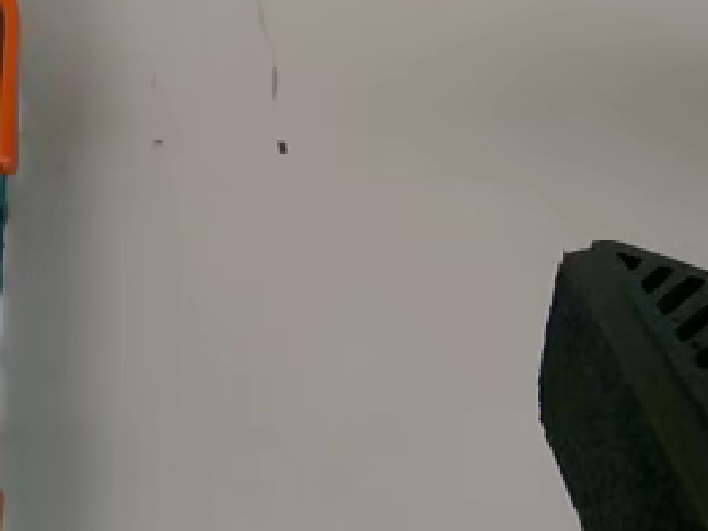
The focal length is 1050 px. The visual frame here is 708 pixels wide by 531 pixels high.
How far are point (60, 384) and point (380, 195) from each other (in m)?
0.165

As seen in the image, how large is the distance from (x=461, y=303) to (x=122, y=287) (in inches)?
5.87

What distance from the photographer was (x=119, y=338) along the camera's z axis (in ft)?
1.483

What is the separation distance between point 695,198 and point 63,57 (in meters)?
0.304

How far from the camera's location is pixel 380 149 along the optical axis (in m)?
0.491

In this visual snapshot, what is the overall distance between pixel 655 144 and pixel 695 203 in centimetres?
3.3

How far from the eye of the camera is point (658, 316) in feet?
0.333

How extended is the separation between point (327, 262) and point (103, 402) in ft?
0.376

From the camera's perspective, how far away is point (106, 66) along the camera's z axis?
0.495 meters

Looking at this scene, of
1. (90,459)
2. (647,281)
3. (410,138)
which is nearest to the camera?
(647,281)

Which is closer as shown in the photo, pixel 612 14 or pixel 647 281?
pixel 647 281

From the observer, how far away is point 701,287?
105 mm

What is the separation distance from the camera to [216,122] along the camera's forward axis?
48.9cm

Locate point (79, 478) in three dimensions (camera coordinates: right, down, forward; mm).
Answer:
(-114, 87, 432)

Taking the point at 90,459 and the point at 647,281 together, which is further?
the point at 90,459

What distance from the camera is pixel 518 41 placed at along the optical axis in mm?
517

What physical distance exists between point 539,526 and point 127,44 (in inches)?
11.28

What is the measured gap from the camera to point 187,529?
16.88 inches

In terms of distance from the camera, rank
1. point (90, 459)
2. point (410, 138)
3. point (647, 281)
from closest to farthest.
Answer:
point (647, 281), point (90, 459), point (410, 138)

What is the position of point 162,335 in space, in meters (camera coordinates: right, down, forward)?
(-0.083, 0.030, 0.454)

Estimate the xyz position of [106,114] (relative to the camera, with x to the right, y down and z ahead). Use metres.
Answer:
(-0.118, -0.072, 0.487)

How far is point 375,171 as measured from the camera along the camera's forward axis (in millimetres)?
487

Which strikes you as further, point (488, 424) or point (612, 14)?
point (612, 14)
